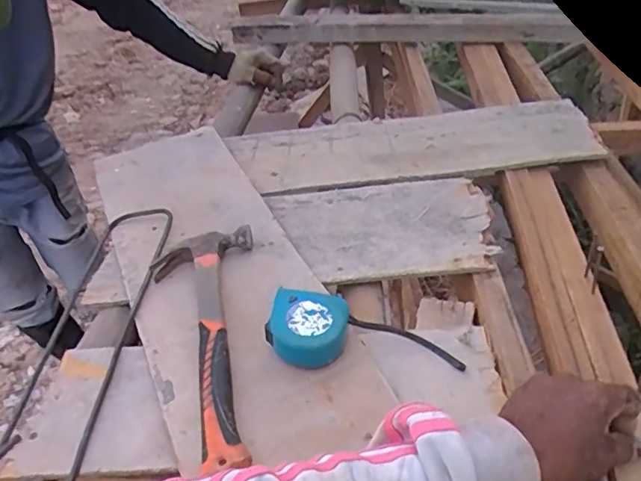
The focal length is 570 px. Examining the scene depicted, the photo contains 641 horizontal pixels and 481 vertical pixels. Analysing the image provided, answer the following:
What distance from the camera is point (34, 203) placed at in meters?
1.299

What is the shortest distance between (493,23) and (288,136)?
0.665 metres

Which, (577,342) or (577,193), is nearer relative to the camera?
(577,342)

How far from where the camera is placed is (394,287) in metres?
0.678

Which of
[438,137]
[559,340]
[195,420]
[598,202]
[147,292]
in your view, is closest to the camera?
[195,420]

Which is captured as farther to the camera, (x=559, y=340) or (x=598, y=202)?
(x=598, y=202)

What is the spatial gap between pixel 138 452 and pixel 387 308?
1.007 feet

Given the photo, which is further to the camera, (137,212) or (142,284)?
(137,212)

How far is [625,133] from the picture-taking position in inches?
42.66

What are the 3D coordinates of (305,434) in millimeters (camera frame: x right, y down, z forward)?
(-13, 178, 521)

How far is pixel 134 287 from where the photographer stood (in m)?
0.700

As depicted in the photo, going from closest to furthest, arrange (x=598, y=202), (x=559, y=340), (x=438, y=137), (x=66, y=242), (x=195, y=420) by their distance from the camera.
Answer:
(x=195, y=420) → (x=559, y=340) → (x=598, y=202) → (x=438, y=137) → (x=66, y=242)

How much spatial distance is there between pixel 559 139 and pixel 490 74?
1.111 feet

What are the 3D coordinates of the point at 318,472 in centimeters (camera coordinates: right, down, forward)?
(-0.1, 15.3, 37.3)

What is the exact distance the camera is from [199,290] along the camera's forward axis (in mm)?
652

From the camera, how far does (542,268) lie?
0.681 meters

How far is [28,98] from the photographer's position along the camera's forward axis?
1339mm

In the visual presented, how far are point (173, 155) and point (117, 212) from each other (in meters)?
0.162

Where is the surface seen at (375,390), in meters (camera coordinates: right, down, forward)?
(0.051, 0.140, 0.529)

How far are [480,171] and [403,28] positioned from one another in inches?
27.17

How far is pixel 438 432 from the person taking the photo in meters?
0.383

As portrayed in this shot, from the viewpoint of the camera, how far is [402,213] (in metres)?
0.786

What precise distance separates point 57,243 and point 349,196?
0.891 meters
